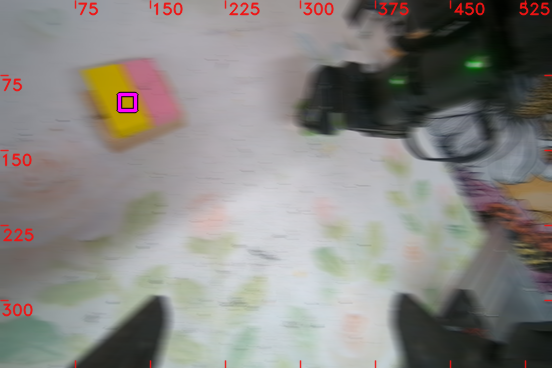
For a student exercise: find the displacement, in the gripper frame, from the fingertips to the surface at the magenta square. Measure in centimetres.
Left 14.1 centimeters, up 4.8 centimeters and forward 16.3 centimeters
